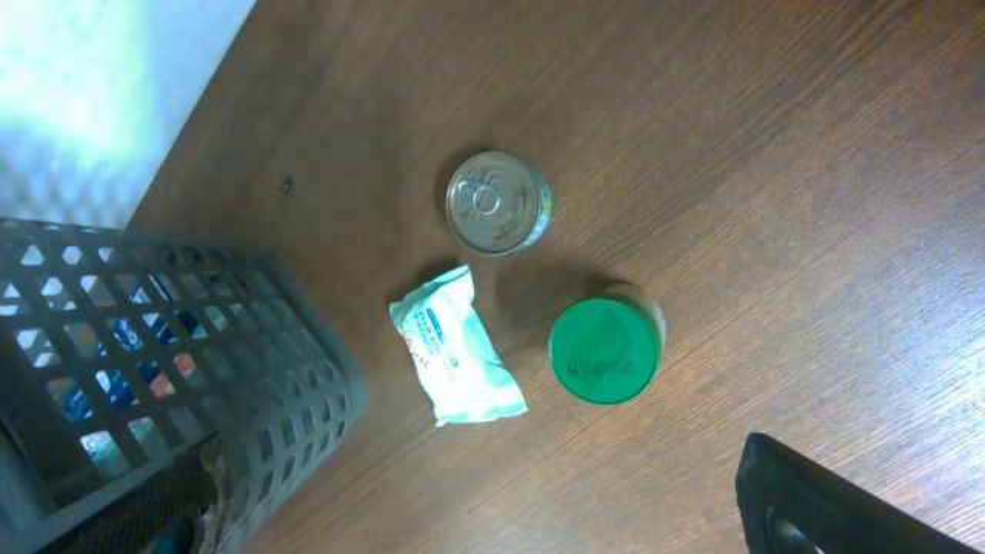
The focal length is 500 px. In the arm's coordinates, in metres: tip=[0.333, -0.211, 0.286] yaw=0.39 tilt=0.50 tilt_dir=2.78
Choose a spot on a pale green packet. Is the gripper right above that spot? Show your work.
Pale green packet: at (467, 379)
Going straight down, the gripper lands at: (626, 304)
Error right in the image: about -0.121 m
Error up in the image: about -0.071 m
Image right, in the arm's axes = (cos(yaw), sin(yaw)) = (cos(0.39), sin(0.39)) = (0.925, 0.380)
Image up, in the arm's axes = (-sin(yaw), cos(yaw)) = (-0.380, 0.925)
Move = error right * image right + error up * image up = -0.121 * (0.925, 0.380) + (-0.071) * (-0.380, 0.925) = (-0.085, -0.112) m
New position = tip + move = (0.333, -0.211) + (-0.085, -0.112) = (0.248, -0.323) m
Length of the move = sqrt((-0.085)^2 + (-0.112)^2) = 0.141 m
Lined up (within 0.02 m)? 0.141 >= 0.02, so no
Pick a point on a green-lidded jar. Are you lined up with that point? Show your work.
Green-lidded jar: at (607, 343)
Going straight down, the gripper lands at: (626, 304)
Error right in the image: about -0.010 m
Error up in the image: about -0.024 m
Image right, in the arm's axes = (cos(yaw), sin(yaw)) = (cos(0.39), sin(0.39)) = (0.925, 0.380)
Image up, in the arm's axes = (-sin(yaw), cos(yaw)) = (-0.380, 0.925)
Move = error right * image right + error up * image up = -0.010 * (0.925, 0.380) + (-0.024) * (-0.380, 0.925) = (0.000, -0.026) m
New position = tip + move = (0.333, -0.211) + (0.000, -0.026) = (0.333, -0.237) m
Length of the move = sqrt(0.000^2 + (-0.026)^2) = 0.026 m
Lined up (within 0.02 m)? 0.026 >= 0.02, so no
